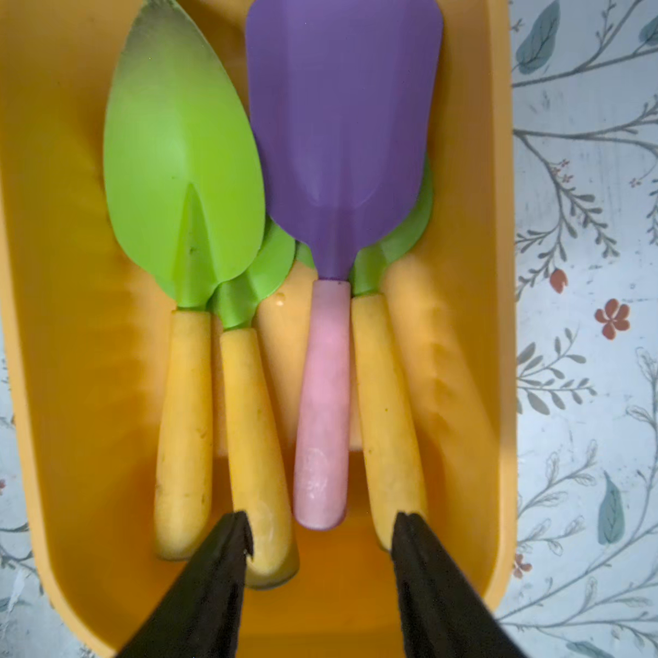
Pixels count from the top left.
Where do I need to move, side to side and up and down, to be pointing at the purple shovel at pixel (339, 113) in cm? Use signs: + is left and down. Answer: -0.4, -9.2
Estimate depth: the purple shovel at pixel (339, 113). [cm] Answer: 14.5
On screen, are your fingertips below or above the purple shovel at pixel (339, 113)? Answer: below
